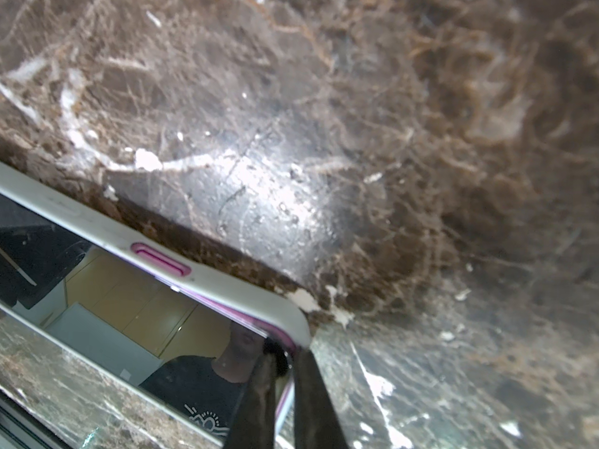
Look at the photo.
Distance the end effector must still advance to draw even with the phone case at (67, 206)? [cm] A rough figure will do. Write numbers in words.
Three centimetres.
The phone case at (67, 206): left or right of the hand?
Left.
up or down, end-effector frame, gripper line to the phone case at (67, 206), how far
[cm] A rough figure will do. Write numbers in words.
Three centimetres up.
